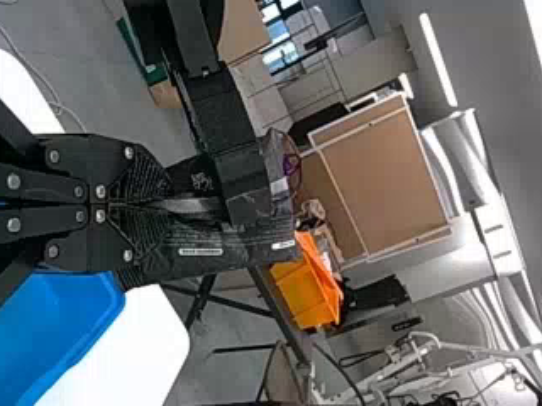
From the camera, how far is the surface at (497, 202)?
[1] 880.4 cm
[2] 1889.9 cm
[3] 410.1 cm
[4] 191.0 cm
[3] 410.1 cm
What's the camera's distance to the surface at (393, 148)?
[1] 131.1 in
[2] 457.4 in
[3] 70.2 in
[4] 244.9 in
[1] 131.1 in
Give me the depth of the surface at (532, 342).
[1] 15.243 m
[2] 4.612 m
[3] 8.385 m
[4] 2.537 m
[2] 4.612 m
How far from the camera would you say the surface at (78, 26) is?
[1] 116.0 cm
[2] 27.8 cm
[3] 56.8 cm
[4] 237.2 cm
[4] 237.2 cm
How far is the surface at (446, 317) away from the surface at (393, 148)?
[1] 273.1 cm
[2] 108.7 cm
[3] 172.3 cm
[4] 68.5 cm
[1] 273.1 cm
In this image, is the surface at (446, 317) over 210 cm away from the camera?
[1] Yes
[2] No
[1] Yes
